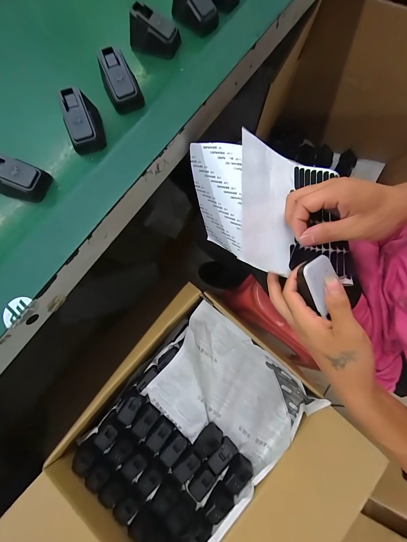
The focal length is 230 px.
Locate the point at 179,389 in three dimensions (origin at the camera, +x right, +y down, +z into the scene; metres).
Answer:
(-0.054, 0.274, 0.534)

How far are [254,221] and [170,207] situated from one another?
2.552ft

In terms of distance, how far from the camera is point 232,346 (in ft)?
1.910

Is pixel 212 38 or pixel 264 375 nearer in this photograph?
pixel 212 38

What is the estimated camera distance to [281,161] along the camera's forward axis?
317 millimetres

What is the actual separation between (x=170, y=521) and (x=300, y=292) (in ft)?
1.890

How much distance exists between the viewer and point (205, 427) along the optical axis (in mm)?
543

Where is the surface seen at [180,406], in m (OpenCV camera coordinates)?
(-0.054, 0.318, 0.541)

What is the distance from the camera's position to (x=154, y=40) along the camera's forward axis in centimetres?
33.8

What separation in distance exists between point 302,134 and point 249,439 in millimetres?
1114

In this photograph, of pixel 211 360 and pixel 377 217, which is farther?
pixel 211 360

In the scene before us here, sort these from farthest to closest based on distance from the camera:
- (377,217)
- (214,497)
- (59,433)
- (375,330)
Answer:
1. (59,433)
2. (214,497)
3. (375,330)
4. (377,217)

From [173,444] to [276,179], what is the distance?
0.581 meters

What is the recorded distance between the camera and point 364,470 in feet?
1.708

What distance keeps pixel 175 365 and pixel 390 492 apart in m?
0.581

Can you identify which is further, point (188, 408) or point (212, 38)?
point (188, 408)

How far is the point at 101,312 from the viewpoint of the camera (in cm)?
97.4

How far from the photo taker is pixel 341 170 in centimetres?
95.4

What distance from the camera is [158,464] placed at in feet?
1.700

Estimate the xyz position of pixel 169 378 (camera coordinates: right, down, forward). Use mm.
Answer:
(-80, 252, 539)

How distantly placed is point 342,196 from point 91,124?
1.028ft

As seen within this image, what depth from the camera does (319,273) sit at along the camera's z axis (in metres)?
0.259

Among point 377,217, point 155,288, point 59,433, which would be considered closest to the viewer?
point 377,217
